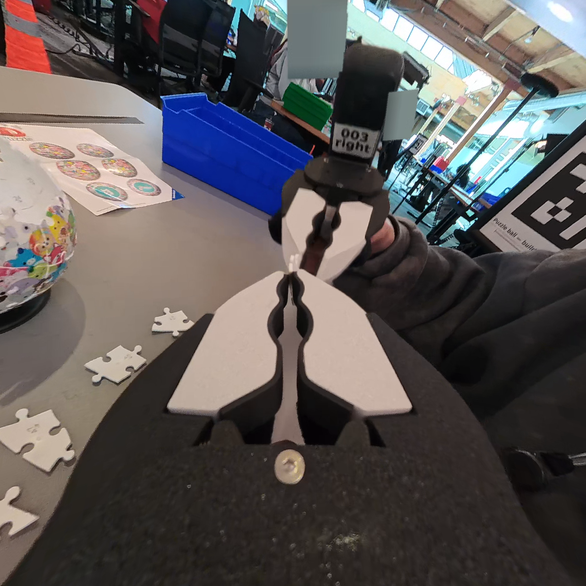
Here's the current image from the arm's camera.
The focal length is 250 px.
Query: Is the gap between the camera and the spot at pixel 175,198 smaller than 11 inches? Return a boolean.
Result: false
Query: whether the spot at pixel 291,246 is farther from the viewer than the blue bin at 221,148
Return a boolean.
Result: false
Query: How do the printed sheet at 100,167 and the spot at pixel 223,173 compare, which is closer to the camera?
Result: Pretty sure it's the printed sheet at 100,167.
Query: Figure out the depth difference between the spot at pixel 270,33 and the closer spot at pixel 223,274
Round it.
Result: My estimate is 86 inches.
